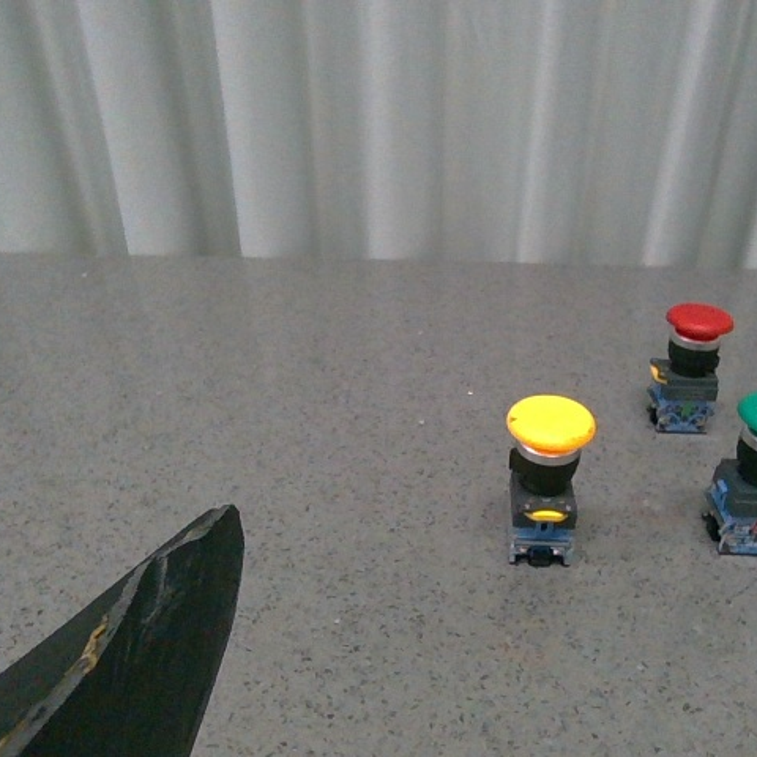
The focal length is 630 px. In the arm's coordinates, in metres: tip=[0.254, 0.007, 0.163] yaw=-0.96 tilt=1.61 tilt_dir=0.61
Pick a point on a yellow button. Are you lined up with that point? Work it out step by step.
Yellow button: at (549, 481)
Where the gripper would land, going straight down: below the picture
Gap right in the picture ≈ 0.045 m
Gap up in the picture ≈ 0.143 m
Picture right, in the arm's axes = (cos(yaw), sin(yaw)) = (cos(-0.96), sin(-0.96)) = (0.574, -0.819)
Picture up, in the arm's axes = (-sin(yaw), cos(yaw)) = (0.819, 0.574)
Move = gap right * picture right + gap up * picture up = 0.045 * (0.574, -0.819) + 0.143 * (0.819, 0.574) = (0.143, 0.045) m
Goal = tip + move = (0.254, 0.007) + (0.143, 0.045) = (0.397, 0.052) m
Length of the move = sqrt(0.143^2 + 0.045^2) = 0.150 m
Lined up (within 0.02 m)? 0.150 >= 0.02, so no
